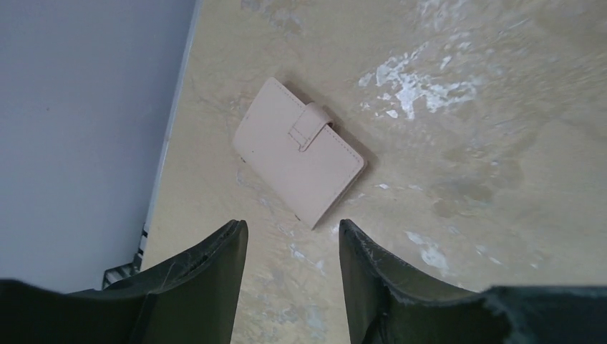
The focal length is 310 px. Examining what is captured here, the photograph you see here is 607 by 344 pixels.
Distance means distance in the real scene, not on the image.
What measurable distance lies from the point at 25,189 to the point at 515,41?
1.374ft

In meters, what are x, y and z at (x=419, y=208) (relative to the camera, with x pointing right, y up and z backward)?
(0.078, -0.024, -0.215)

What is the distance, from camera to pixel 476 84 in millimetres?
191

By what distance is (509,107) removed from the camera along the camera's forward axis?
0.603ft

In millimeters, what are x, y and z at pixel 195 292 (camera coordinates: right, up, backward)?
(-29, -29, -77)

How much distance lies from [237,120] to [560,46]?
240 mm

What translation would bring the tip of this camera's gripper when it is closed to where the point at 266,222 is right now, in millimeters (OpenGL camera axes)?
(-31, -19, -135)

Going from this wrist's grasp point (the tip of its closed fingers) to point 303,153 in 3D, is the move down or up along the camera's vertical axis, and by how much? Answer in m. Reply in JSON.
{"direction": "up", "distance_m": 0.042}

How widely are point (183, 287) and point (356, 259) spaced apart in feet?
0.167

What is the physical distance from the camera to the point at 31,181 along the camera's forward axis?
292 millimetres

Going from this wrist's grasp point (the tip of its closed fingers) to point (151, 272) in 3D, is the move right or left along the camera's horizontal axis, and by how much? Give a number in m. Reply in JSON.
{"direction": "left", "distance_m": 0.035}

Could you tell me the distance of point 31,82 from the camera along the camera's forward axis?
0.845 feet

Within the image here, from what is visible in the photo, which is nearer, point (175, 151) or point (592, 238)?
point (592, 238)

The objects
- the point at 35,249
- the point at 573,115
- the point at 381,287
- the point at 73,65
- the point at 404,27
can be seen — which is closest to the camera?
the point at 381,287

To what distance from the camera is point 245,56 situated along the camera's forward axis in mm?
278

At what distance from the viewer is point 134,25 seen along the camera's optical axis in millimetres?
299

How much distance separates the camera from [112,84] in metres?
0.308

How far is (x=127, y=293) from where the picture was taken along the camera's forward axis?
6.2 cm

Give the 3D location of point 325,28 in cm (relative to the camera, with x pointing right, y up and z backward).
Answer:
(1.3, 11.3, -23.7)

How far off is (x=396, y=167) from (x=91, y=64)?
292 millimetres

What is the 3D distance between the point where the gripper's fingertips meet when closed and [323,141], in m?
0.091

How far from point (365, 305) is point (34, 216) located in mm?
370

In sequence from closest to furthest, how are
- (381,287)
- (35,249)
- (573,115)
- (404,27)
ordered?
1. (381,287)
2. (573,115)
3. (404,27)
4. (35,249)

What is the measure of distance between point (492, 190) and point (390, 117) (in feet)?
0.267

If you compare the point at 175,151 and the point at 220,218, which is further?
the point at 175,151

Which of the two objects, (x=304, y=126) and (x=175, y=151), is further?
(x=175, y=151)

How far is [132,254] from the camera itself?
17.28 inches
